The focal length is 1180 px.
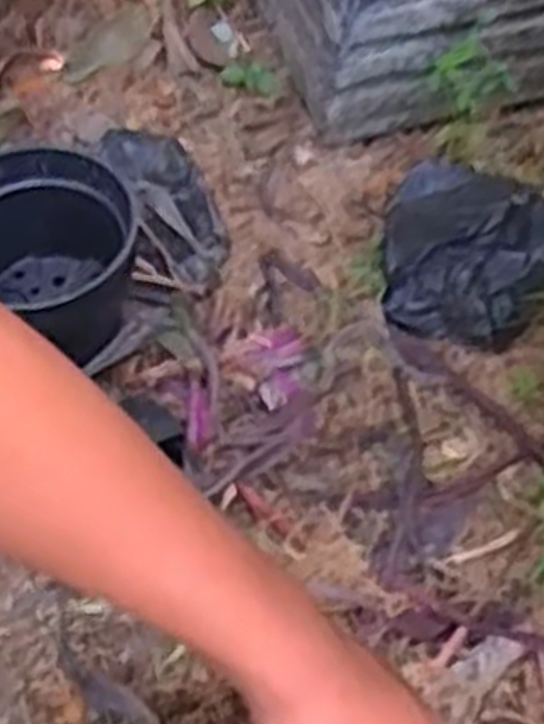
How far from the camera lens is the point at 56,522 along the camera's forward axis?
39.2 centimetres

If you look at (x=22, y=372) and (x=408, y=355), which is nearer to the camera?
(x=22, y=372)

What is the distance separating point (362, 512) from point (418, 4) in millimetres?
385

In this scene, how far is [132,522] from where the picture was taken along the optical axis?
0.405 meters

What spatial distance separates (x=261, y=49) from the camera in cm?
104.8

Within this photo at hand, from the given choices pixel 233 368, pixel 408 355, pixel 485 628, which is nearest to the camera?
pixel 485 628

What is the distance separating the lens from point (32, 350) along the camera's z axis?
38.8 cm

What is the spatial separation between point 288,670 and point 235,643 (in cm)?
2.6

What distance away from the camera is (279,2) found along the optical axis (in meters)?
1.008

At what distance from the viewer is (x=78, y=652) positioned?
749 mm

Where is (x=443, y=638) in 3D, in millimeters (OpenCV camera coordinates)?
(107, 174, 754)

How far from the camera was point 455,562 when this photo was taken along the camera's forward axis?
0.804 metres

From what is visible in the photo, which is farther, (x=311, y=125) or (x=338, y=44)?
(x=311, y=125)

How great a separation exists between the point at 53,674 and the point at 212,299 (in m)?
0.301

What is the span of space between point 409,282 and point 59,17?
436 mm

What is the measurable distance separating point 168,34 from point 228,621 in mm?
753

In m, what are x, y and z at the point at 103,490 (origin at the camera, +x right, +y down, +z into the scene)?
(-0.057, 0.043, 0.395)

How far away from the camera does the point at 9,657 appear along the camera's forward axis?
2.446 feet

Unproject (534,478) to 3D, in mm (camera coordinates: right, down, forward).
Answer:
(183, 82, 853)

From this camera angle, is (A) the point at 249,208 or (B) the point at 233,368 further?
(A) the point at 249,208

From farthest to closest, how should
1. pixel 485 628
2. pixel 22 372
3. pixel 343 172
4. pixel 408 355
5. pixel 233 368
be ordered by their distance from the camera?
pixel 343 172 → pixel 408 355 → pixel 233 368 → pixel 485 628 → pixel 22 372

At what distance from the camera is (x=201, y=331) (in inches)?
34.40

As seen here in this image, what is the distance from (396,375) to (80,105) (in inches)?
13.93
